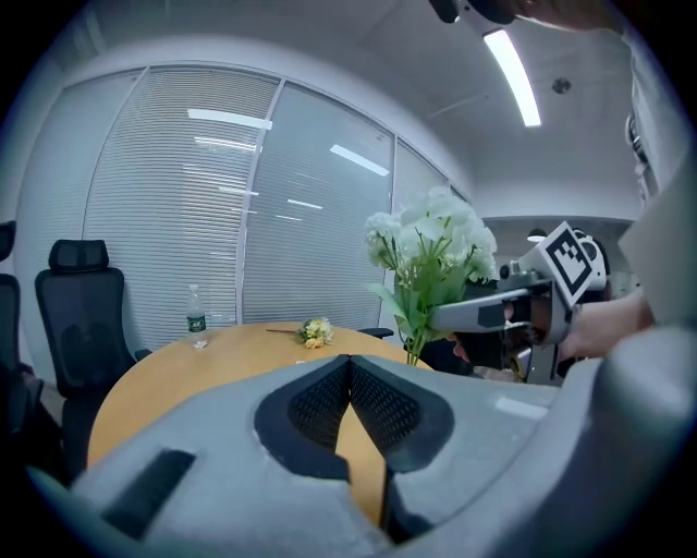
For the spot at (352,171) and the round table at (208,365), whose distance to the camera is larger?
Answer: spot at (352,171)
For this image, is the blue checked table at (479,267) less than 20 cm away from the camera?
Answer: not in the image
What is the direct line distance between the small yellow bouquet at (316,332) and the spot at (249,270) (centimeters)? Number only.
Answer: 53.6
